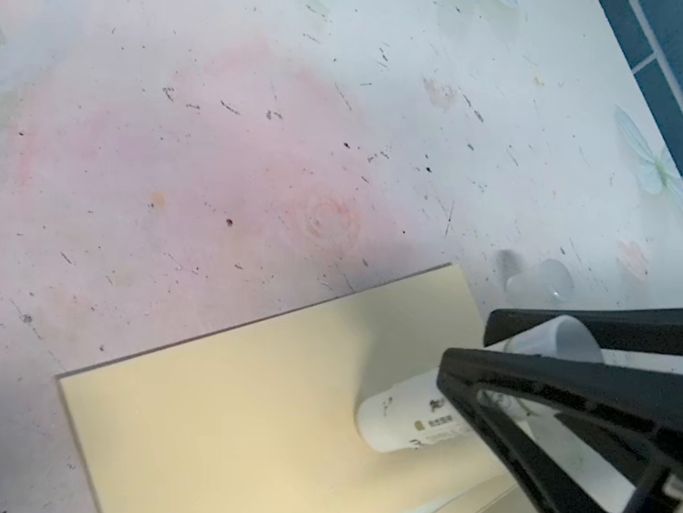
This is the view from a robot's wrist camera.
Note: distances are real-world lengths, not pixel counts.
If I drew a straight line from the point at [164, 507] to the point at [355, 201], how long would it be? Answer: 175 millimeters
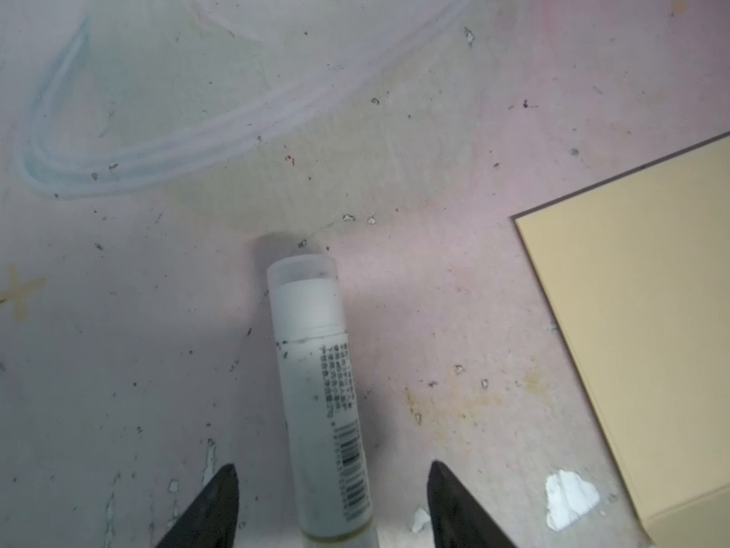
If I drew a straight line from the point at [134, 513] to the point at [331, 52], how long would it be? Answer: 195 millimeters
